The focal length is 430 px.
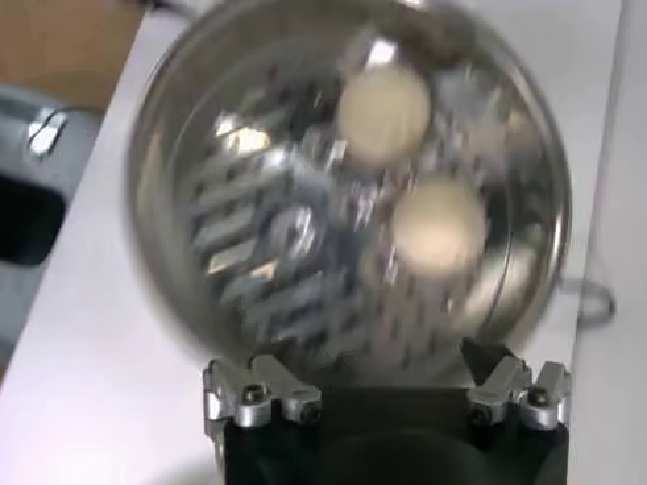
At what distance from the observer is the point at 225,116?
34.1 cm

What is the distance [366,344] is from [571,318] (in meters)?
0.322

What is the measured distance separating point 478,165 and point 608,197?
293 millimetres

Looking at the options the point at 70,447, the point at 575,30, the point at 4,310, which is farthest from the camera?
the point at 4,310

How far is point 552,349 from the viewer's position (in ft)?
1.631

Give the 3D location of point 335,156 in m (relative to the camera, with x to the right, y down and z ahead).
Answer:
(0.010, -0.070, 0.350)

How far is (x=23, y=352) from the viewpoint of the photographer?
443 millimetres

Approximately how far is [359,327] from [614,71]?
539mm

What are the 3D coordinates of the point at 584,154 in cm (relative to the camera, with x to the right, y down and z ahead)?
(34.9, -11.7, 54.6)

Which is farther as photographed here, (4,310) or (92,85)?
(92,85)

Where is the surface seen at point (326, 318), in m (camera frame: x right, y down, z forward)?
(0.003, 0.058, 0.334)

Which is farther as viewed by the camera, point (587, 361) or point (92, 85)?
point (92, 85)

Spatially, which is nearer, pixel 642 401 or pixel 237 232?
pixel 237 232

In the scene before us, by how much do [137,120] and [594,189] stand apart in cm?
54.3

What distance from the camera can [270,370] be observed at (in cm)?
17.0

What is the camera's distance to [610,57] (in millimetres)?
573

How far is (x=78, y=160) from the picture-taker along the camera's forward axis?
95.6 centimetres

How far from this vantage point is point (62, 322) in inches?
17.73

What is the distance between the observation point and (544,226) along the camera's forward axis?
11.89 inches

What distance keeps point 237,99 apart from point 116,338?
10.76 inches

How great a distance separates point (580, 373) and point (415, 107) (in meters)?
0.397

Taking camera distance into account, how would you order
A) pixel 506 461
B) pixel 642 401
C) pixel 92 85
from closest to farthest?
pixel 506 461 → pixel 642 401 → pixel 92 85

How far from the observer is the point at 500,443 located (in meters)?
0.132
